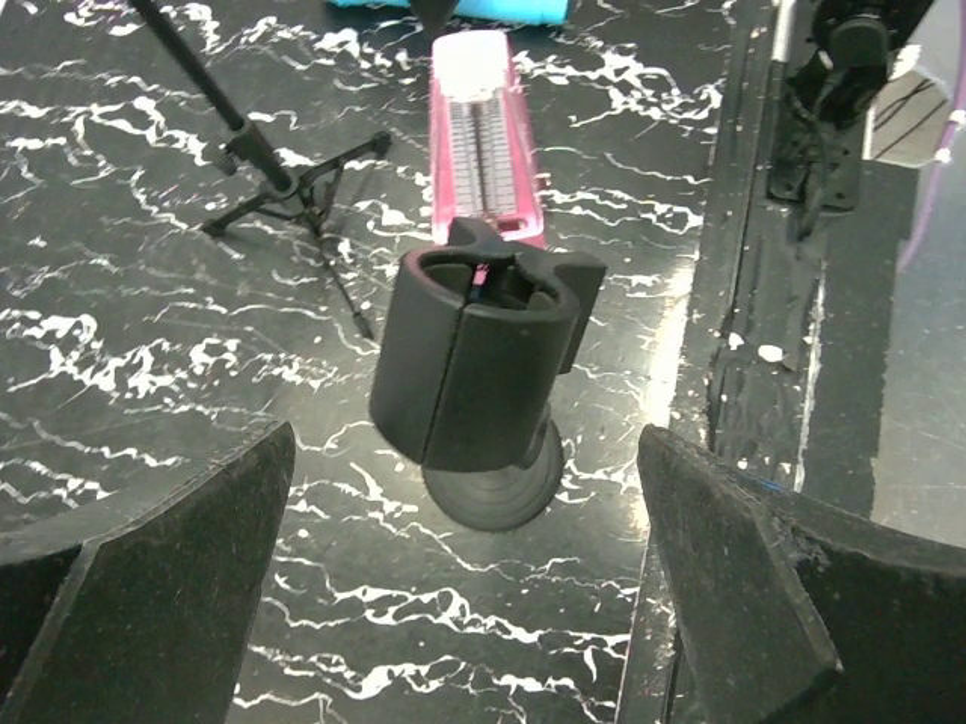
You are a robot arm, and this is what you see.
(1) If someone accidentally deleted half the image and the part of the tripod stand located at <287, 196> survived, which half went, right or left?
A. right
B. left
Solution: A
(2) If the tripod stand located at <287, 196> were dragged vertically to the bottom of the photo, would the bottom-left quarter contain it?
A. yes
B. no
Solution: A
